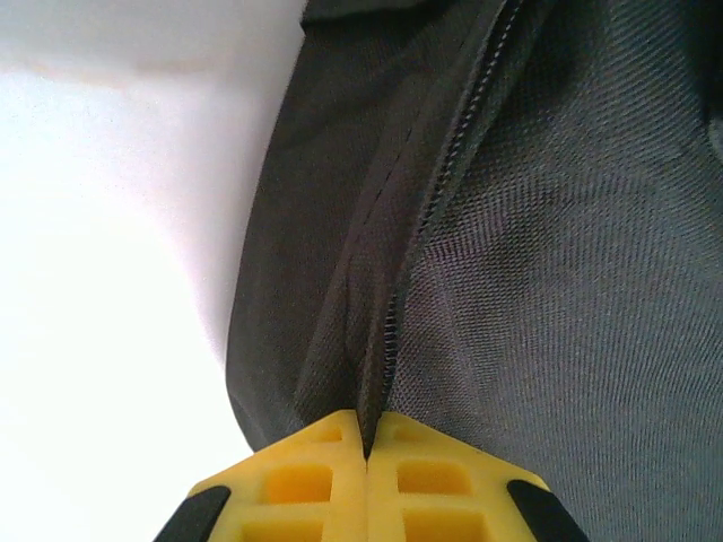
Farther one, the point at x=67, y=387 or the point at x=321, y=433? -> The point at x=67, y=387, it's more distant.
Quick one: depth of the point at x=496, y=466, in centimeters? -> Its depth is about 6.8 cm.
Could you work out the distance between the point at x=35, y=192 and the point at x=51, y=217, in centimeters? -> Close to 0.9 cm.
farther from camera: the point at x=35, y=192 or the point at x=190, y=243? -> That's the point at x=190, y=243.
